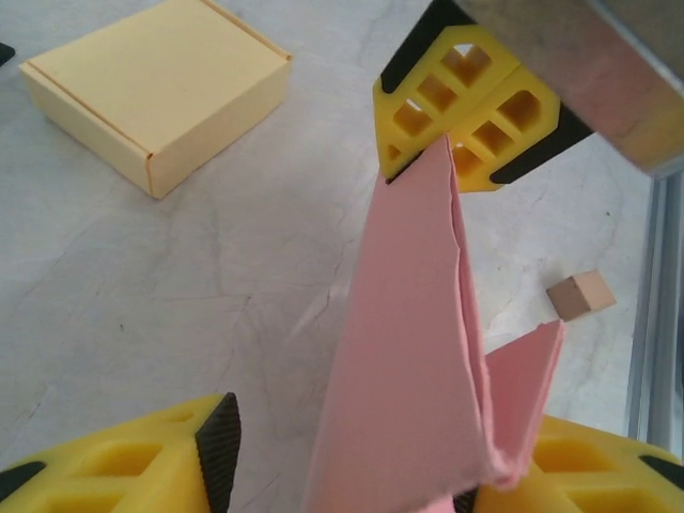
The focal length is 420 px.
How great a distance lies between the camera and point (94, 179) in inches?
11.08

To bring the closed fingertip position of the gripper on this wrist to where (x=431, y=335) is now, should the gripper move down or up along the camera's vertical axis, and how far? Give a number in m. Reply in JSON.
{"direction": "up", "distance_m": 0.023}

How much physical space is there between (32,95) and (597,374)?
1.481 feet

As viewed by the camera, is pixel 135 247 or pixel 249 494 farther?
pixel 135 247

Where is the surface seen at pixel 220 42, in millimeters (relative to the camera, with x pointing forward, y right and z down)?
(316, -87, -164)

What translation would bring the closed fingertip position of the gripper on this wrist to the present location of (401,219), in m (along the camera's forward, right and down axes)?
(0.021, 0.017, -0.046)

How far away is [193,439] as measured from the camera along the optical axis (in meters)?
0.069

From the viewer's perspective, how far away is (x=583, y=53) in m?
0.046

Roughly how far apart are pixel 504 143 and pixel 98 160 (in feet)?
0.896

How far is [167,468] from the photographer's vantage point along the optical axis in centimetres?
6.0

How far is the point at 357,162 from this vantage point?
355mm

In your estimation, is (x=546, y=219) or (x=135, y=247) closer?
(x=135, y=247)

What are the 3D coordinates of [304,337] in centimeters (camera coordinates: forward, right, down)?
(27.1, -2.1, 5.1)

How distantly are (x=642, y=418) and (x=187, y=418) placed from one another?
0.364 m

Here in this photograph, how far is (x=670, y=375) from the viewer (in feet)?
1.109

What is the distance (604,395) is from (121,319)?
344 millimetres

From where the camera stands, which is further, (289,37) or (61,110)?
(289,37)

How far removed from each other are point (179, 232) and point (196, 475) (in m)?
0.234

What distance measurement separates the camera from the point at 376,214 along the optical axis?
139mm

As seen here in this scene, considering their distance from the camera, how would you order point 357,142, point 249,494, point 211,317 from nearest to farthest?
point 249,494
point 211,317
point 357,142

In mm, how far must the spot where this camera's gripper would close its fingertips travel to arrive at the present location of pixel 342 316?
193

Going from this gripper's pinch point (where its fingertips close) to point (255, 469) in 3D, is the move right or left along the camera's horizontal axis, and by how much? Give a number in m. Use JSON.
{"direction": "left", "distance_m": 0.045}

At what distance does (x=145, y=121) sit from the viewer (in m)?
0.263

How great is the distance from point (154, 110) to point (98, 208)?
0.074m

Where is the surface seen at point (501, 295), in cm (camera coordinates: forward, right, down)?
(33.1, 13.1, 3.0)

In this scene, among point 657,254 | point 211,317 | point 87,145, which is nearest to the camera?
point 211,317

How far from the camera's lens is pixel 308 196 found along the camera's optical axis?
325 mm
